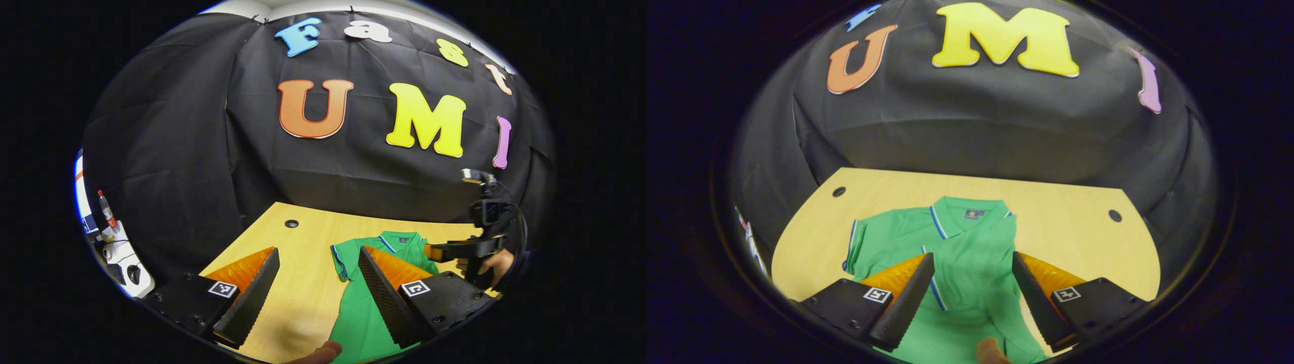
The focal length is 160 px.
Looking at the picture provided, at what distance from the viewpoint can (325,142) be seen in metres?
0.62

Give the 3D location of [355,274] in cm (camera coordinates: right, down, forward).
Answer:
(8.5, 26.1, 35.7)

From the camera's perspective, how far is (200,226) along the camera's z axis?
0.59 meters

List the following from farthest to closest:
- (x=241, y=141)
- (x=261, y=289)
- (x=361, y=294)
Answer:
(x=241, y=141) > (x=361, y=294) > (x=261, y=289)

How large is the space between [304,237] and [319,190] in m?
0.25

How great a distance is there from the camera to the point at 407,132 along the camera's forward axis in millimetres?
520

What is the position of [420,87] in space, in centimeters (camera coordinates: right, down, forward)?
(39.6, -44.6, 44.0)

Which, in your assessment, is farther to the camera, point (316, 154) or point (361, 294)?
point (316, 154)

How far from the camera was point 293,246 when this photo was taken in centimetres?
46.7

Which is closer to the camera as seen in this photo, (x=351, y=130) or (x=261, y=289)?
(x=261, y=289)

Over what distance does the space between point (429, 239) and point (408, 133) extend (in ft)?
1.55

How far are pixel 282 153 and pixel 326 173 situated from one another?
0.22 m

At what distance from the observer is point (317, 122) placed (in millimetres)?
601

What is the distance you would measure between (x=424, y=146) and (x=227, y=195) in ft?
3.02

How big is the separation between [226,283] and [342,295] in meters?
0.34

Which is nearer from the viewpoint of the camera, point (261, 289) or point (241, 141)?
point (261, 289)

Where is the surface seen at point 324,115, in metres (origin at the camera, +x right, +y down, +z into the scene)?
(0.009, -0.319, 0.587)

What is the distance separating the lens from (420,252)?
41.8cm

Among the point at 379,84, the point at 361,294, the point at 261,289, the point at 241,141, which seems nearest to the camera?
the point at 261,289

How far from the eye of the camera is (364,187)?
2.086 ft

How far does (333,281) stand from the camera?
345mm

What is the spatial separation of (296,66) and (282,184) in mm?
631

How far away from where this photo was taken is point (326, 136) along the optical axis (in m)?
0.61
